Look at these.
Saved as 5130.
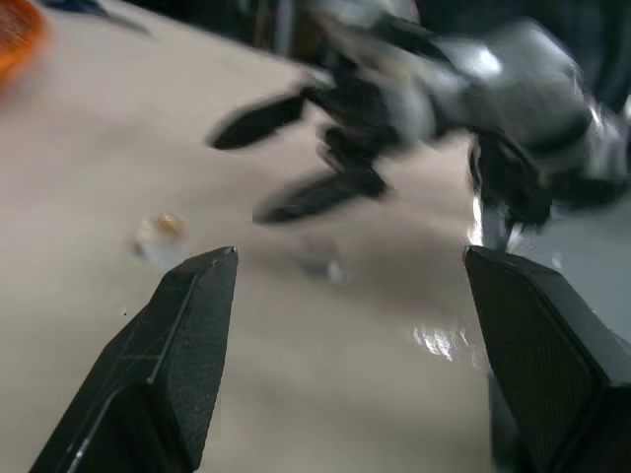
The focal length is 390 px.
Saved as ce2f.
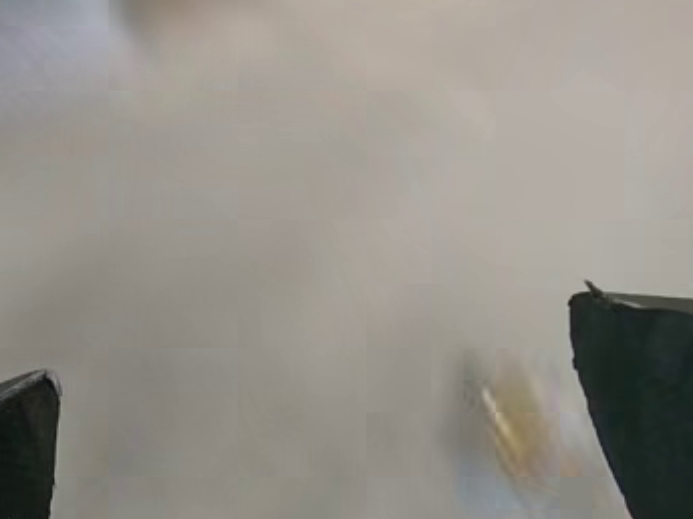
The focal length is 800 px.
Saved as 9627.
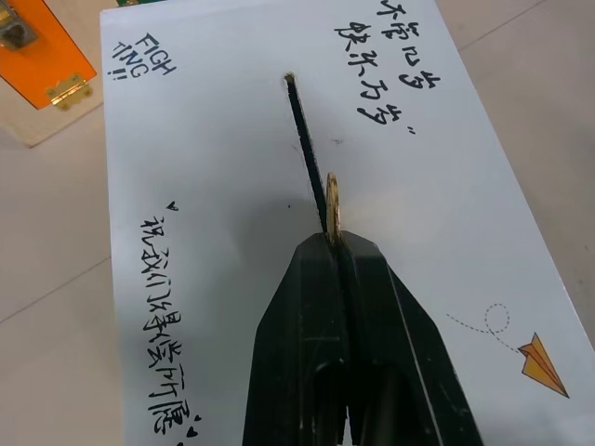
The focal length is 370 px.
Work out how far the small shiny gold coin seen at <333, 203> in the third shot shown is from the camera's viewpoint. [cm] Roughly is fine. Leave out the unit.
10
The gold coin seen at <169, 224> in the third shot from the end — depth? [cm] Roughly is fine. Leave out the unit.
31
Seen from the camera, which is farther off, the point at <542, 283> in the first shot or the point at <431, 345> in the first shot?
point at <431, 345> in the first shot
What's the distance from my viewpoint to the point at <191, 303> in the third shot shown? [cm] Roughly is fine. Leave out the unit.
10
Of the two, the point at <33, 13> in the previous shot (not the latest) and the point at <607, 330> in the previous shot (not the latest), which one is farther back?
point at <33, 13> in the previous shot (not the latest)
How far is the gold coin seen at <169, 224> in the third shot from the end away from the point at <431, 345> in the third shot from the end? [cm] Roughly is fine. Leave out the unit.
23
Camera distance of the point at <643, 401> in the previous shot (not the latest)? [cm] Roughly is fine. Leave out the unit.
9
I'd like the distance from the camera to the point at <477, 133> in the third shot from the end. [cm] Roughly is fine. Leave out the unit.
28
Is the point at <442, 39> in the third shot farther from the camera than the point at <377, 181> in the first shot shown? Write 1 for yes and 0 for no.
0
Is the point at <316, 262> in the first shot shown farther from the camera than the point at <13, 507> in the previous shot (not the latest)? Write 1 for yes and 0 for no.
1
